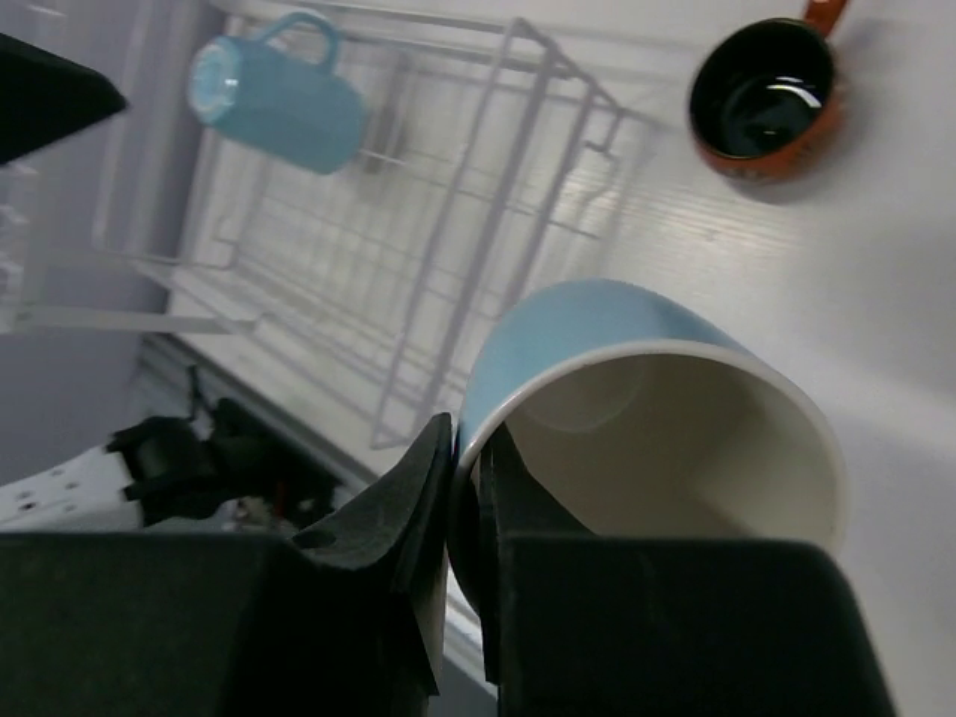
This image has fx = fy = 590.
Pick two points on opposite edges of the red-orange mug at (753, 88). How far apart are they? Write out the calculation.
Physical span ~ 7.5 cm
Opposite edges: (693, 86), (843, 92)
Span in the image = sqrt((843 - 693)**2 + (92 - 86)**2) = 150 px
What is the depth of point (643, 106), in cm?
40.0
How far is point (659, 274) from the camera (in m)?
0.394
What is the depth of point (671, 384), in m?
0.196
